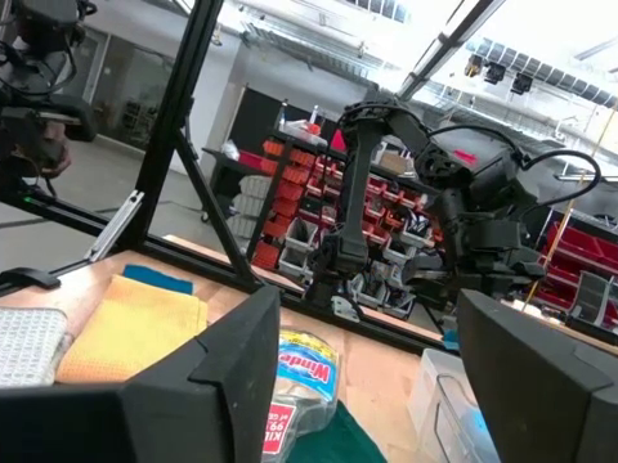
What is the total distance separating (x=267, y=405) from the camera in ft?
0.297

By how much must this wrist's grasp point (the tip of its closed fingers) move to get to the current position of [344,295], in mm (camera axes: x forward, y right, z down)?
(697, 53, 104)

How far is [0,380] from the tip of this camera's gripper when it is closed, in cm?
36.5

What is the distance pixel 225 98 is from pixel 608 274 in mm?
4371

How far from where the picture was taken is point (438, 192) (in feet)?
1.918

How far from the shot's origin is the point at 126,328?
0.463m

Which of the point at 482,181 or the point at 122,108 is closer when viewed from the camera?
the point at 482,181

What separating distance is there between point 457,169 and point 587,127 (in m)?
4.331

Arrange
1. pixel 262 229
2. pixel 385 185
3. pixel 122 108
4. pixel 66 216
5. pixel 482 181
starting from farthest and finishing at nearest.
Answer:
pixel 122 108 > pixel 262 229 > pixel 385 185 > pixel 66 216 > pixel 482 181

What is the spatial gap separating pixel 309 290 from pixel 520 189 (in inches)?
16.60

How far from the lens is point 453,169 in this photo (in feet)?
1.817

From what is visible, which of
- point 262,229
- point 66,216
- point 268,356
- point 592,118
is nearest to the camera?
point 268,356

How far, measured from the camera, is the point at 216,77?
4.989 m

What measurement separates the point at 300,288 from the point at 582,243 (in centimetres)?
367.7

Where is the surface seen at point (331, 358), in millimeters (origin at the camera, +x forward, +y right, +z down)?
(462, 26, 141)

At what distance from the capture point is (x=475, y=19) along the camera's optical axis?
2321 millimetres

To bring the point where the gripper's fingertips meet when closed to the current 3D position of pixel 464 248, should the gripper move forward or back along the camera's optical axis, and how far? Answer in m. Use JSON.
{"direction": "forward", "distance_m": 0.408}

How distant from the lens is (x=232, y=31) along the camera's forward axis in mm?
4970

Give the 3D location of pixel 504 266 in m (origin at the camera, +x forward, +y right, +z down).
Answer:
(0.509, 0.245, 0.045)

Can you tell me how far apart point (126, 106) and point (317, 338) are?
5169mm

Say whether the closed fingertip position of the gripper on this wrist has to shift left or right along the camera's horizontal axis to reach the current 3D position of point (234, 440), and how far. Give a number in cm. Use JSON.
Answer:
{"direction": "left", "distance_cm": 2.9}

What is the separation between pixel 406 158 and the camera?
234.8cm

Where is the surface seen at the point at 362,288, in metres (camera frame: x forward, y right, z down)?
(2.431, 0.316, 0.336)

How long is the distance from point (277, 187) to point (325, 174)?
494 millimetres

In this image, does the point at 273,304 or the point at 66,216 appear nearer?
the point at 273,304

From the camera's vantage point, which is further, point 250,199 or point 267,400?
point 250,199

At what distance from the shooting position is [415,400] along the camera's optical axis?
0.550 m
